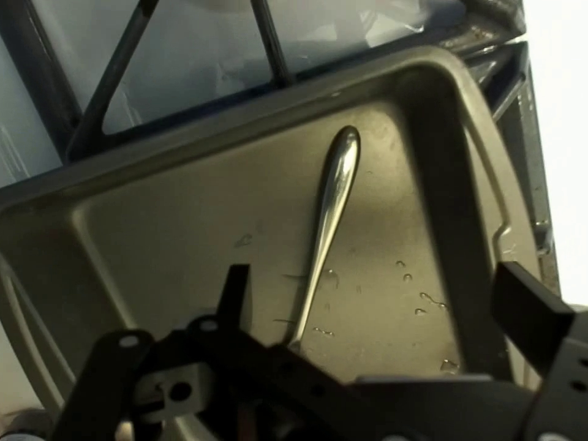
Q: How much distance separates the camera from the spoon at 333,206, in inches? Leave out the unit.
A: 9.4
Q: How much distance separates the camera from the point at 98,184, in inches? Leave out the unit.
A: 8.2
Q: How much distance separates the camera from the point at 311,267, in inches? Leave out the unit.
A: 9.8
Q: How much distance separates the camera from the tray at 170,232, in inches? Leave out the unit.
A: 9.4
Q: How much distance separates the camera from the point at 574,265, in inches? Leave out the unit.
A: 11.7
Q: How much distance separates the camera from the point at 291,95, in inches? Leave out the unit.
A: 7.1
